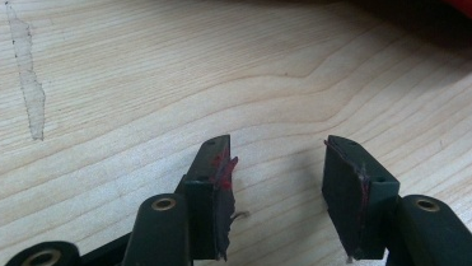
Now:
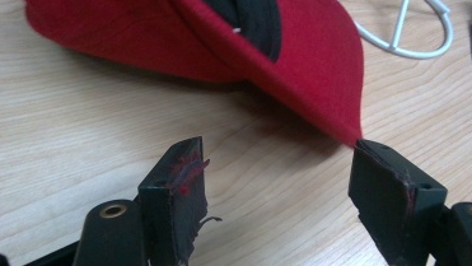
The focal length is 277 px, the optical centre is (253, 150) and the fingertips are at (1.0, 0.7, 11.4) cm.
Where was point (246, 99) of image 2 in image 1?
[349, 10]
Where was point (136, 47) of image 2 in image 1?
out of view
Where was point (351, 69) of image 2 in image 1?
out of view
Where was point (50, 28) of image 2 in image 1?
out of view
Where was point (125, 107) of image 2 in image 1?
[208, 26]
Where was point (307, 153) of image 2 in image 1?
[438, 68]
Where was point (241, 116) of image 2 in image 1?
[345, 29]
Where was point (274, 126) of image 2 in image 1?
[389, 39]
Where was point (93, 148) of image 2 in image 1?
[178, 69]
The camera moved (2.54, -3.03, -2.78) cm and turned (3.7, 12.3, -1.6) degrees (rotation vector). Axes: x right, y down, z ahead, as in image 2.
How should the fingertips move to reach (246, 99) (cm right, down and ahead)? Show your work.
Match in image 1: (349, 10)
Lens distortion: small
Without the rotation = (349, 10) rotated by (-3.7, -12.3, 1.6) degrees = (288, 40)
Parallax in y = 40 - 99 = -59 px
Pixels from centre = 40 - 150 = -110 px
Depth = (focal length * move down - pixels from centre * move ahead) / parallax = (277 * (-3.03) - (-110) * (-2.78)) / (-59) = (-839.31 - 305.8) / (-59) = -1145.11 / (-59) = 19.4 cm
Right of the camera = (x - centre x) * depth / focal length = (246 - 253) * 19.4 / 277 = -0.5 cm
Down from the camera = (y - centre y) * depth / focal length = (99 - 150) * 19.4 / 277 = -3.6 cm
Offset = (right, down, depth) - fingertips = (-0.5, -3.6, 19.4) - (1.0, 0.7, 11.4) = (-1.5, -4.3, 8.0) cm
Would the fingertips close on that exact spot? no
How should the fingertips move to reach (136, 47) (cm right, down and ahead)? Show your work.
Match in image 1: out of view, so can't triangulate
Depth ≈ 15.2 cm
Right of the camera = (x - centre x) * depth / focal length = (136 - 253) * 15.2 / 277 = -6.4 cm
Down from the camera = (y - centre y) * depth / focal length = (47 - 150) * 15.2 / 277 = -5.7 cm
Offset = (right, down, depth) - fingertips = (-6.4, -5.7, 15.2) - (1.0, 0.7, 11.4) = (-7.4, -6.4, 3.8) cm
Would the fingertips close on that exact spot? no
